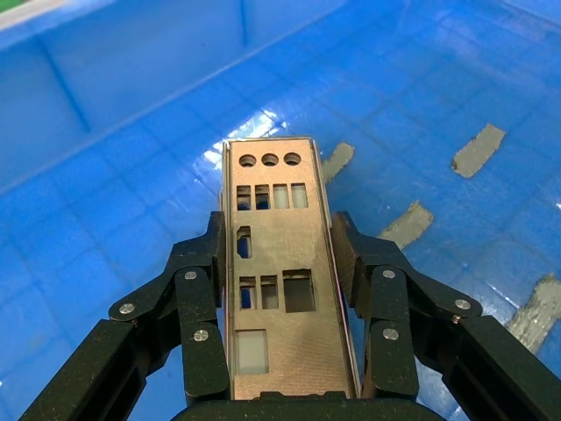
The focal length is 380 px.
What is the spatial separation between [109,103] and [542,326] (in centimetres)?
25.0

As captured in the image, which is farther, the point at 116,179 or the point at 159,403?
the point at 116,179

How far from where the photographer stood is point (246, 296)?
0.512ft

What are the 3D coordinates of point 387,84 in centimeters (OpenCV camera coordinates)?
(7.2, -8.5, 26.5)

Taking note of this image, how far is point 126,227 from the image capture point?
195 mm

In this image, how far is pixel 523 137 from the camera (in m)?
0.241

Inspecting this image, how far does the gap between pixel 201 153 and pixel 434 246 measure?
13.9 centimetres

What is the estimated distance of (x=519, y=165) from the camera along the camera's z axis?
0.228m

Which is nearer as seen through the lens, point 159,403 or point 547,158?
point 159,403

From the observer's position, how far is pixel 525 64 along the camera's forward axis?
27.9 centimetres

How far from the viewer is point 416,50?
0.944ft

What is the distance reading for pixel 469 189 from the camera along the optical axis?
218mm

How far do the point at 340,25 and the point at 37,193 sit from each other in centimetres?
25.2

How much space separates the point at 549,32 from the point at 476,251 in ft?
0.692

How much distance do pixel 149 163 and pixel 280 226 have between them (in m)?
0.100

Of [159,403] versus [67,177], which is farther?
[67,177]

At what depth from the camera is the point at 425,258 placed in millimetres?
194

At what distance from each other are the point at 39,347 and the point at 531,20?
0.395 meters

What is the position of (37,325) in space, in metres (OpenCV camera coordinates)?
(-0.112, 0.053, 0.166)

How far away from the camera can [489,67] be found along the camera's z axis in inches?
10.92

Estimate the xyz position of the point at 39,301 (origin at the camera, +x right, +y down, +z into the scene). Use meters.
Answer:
(-0.115, 0.043, 0.173)
